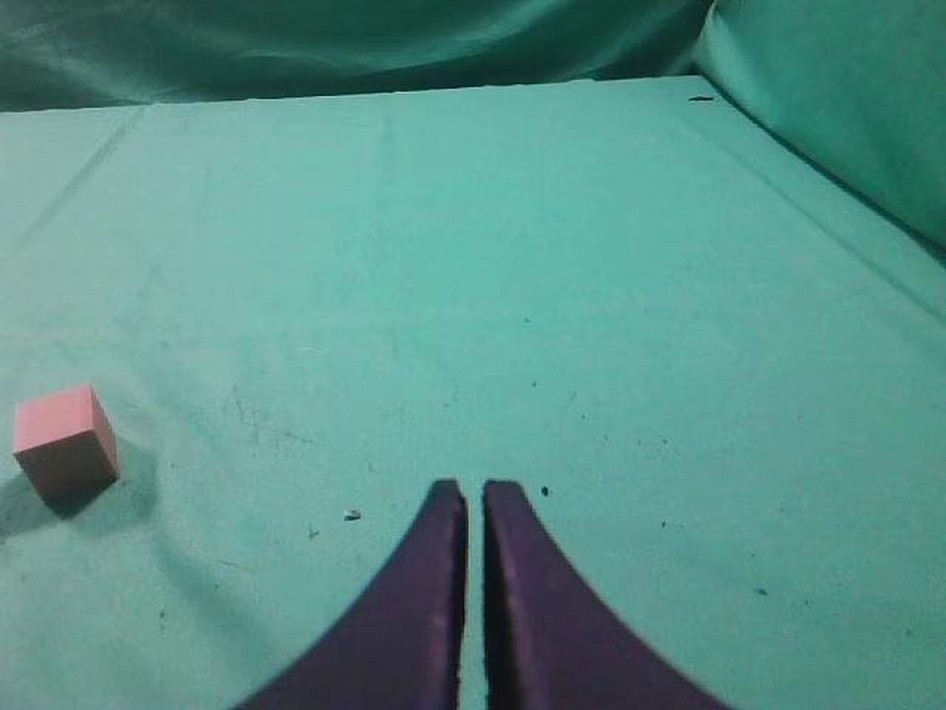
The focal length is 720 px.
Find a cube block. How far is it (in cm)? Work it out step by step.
Location: (64, 438)
Opposite edges: (41, 397), (92, 498)
Size in the image = sqrt((92 - 41)^2 + (498 - 397)^2) = 113 px
Real size: about 4.8 cm
Distance from the camera = focal length * real size / size in the image = 720 * 4.8 / 113 = 30.6 cm
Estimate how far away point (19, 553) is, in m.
0.283
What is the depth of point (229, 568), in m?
0.273
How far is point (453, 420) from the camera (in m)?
0.331
